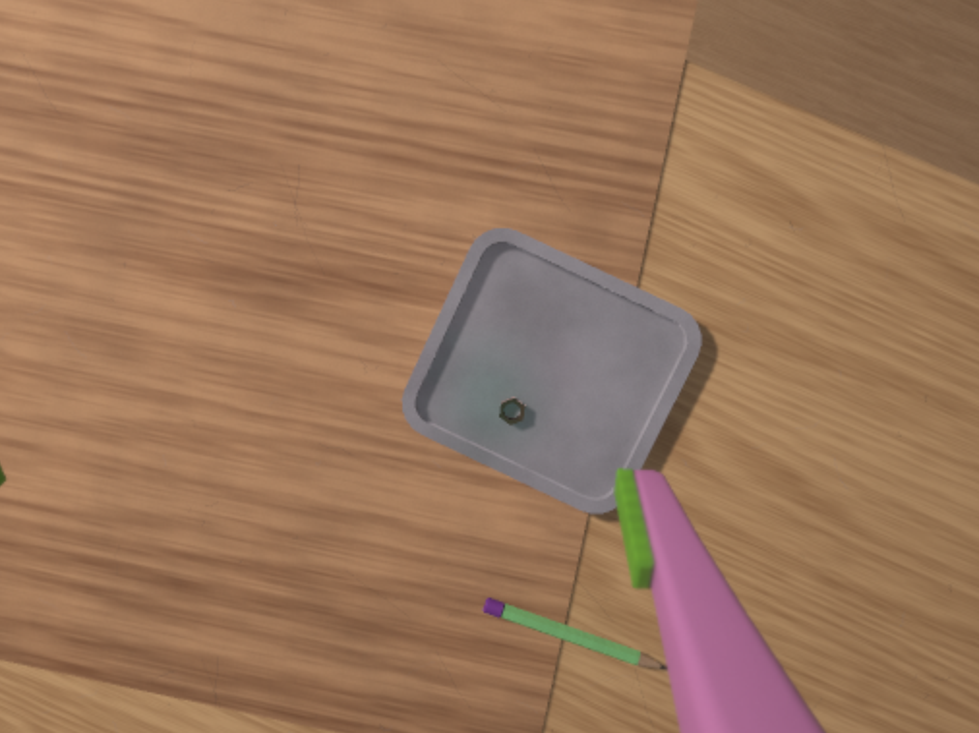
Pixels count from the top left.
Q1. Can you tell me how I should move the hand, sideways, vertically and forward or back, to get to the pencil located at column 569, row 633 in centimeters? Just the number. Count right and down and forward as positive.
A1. (+7, +26, +19)

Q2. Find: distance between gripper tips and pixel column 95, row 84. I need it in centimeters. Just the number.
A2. 38

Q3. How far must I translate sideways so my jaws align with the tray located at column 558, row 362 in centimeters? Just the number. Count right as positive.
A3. +6

